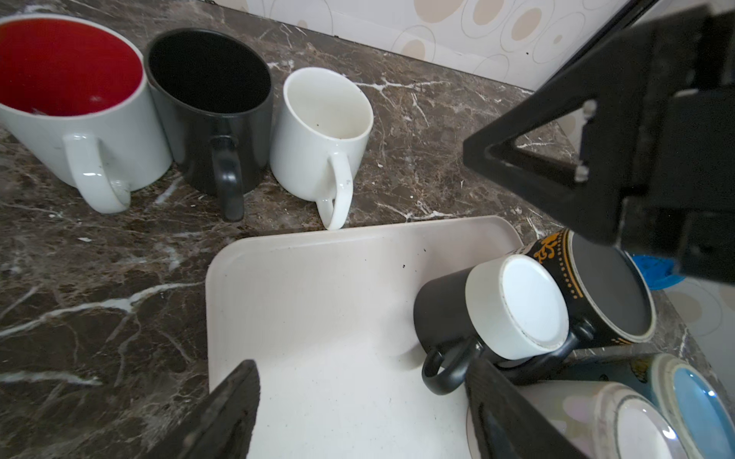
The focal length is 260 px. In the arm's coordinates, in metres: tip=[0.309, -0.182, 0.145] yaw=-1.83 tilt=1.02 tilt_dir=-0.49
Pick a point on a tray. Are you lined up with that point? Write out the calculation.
Tray: pixel (278, 254)
Going straight down, the gripper lands at: (300, 383)
Error right in the image: about -0.032 m
Error up in the image: about 0.097 m
Image right, in the arm's axes = (cos(yaw), sin(yaw)) = (cos(-1.83), sin(-1.83)) = (-0.256, -0.967)
Image up, in the arm's axes = (-sin(yaw), cos(yaw)) = (0.967, -0.256)
Move = error right * image right + error up * image up = -0.032 * (-0.256, -0.967) + 0.097 * (0.967, -0.256) = (0.102, 0.006) m
Goal = tip + move = (0.309, -0.182) + (0.102, 0.006) = (0.411, -0.176) m
Distance to move = sqrt(0.102^2 + 0.006^2) = 0.102 m
Lined up (within 0.02 m)? 0.102 >= 0.02, so no
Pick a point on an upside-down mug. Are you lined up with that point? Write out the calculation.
Upside-down mug: pixel (513, 302)
Going straight down, the gripper lands at: (300, 383)
Error right in the image: about 0.130 m
Error up in the image: about 0.046 m
Image right, in the arm's axes = (cos(yaw), sin(yaw)) = (cos(-1.83), sin(-1.83)) = (-0.256, -0.967)
Image up, in the arm's axes = (-sin(yaw), cos(yaw)) = (0.967, -0.256)
Move = error right * image right + error up * image up = 0.130 * (-0.256, -0.967) + 0.046 * (0.967, -0.256) = (0.011, -0.137) m
Goal = tip + move = (0.309, -0.182) + (0.011, -0.137) = (0.320, -0.319) m
Distance to move = sqrt(0.011^2 + (-0.137)^2) = 0.137 m
Lined up (within 0.02 m)? 0.137 >= 0.02, so no
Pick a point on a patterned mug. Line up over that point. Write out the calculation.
Patterned mug: pixel (609, 293)
Going straight down, the gripper lands at: (300, 383)
Error right in the image: about 0.232 m
Error up in the image: about 0.060 m
Image right, in the arm's axes = (cos(yaw), sin(yaw)) = (cos(-1.83), sin(-1.83)) = (-0.256, -0.967)
Image up, in the arm's axes = (-sin(yaw), cos(yaw)) = (0.967, -0.256)
Move = error right * image right + error up * image up = 0.232 * (-0.256, -0.967) + 0.060 * (0.967, -0.256) = (-0.001, -0.240) m
Goal = tip + move = (0.309, -0.182) + (-0.001, -0.240) = (0.308, -0.422) m
Distance to move = sqrt((-0.001)^2 + (-0.240)^2) = 0.240 m
Lined up to begin with (within 0.02 m)? 0.240 >= 0.02, so no
